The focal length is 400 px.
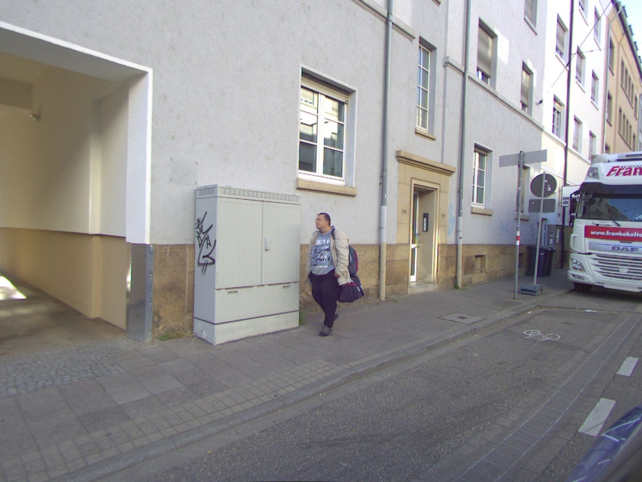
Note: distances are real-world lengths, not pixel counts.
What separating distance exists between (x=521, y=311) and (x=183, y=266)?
639cm

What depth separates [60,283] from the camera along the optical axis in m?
6.86

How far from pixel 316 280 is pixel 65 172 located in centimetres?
461

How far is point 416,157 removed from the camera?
881 centimetres

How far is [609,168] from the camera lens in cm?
1074

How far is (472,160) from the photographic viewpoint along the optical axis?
11.2 meters

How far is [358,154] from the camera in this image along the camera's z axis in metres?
7.45

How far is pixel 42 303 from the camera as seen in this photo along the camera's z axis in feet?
20.9

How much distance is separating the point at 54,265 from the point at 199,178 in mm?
4224

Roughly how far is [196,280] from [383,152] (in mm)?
4730

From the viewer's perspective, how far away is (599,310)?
8.53m

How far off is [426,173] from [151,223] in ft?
21.8

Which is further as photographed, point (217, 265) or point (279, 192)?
point (279, 192)

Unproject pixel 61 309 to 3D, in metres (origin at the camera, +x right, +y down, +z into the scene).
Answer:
(-4.07, 1.03, 6.01)

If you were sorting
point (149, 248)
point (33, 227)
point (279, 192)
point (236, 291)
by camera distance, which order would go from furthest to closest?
point (33, 227) → point (279, 192) → point (236, 291) → point (149, 248)

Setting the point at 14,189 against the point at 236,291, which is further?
the point at 14,189

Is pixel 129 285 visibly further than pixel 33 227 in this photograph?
No

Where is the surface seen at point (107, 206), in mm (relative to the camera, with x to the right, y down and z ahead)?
(-3011, -463, 5419)

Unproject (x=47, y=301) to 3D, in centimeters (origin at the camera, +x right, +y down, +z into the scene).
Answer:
(-474, 100, 661)

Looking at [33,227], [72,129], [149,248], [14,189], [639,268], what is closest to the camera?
[149,248]

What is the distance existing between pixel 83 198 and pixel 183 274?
2.29 metres

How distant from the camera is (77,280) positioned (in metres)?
6.19

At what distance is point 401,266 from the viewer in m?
8.63
